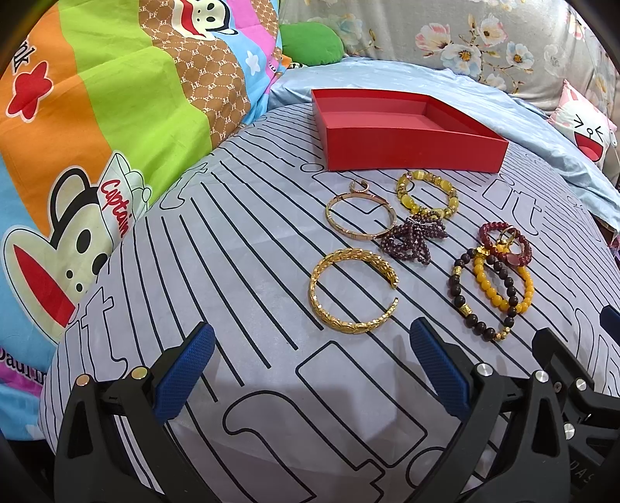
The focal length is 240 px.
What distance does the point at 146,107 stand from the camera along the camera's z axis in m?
0.22

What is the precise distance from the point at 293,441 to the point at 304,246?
129 mm

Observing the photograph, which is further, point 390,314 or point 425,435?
point 390,314

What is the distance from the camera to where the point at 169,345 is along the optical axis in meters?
0.12

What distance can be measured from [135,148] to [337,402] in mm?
338

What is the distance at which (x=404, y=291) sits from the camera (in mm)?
144

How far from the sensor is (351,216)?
193 millimetres

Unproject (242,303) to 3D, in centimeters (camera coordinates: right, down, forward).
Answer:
(-4.3, 3.3, 14.6)

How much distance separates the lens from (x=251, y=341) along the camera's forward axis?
0.13m

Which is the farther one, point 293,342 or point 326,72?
point 326,72

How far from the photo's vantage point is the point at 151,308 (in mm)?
142

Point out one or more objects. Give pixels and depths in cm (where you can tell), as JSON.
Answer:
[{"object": "empty red box", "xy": [407, 155], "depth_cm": 22.6}, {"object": "thin gold bangle", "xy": [341, 228]}, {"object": "gold cuff", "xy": [328, 318], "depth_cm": 13.1}, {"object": "colourful cartoon quilt", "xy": [97, 136]}, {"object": "yellow stone bracelet", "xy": [407, 201]}]

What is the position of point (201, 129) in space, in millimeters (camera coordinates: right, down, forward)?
(-156, -176, 286)

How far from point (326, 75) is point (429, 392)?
2.355ft

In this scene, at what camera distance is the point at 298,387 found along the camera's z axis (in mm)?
109

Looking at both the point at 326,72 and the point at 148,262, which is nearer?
the point at 148,262

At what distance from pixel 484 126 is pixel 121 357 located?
470 mm

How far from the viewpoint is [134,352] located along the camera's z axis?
0.389 feet
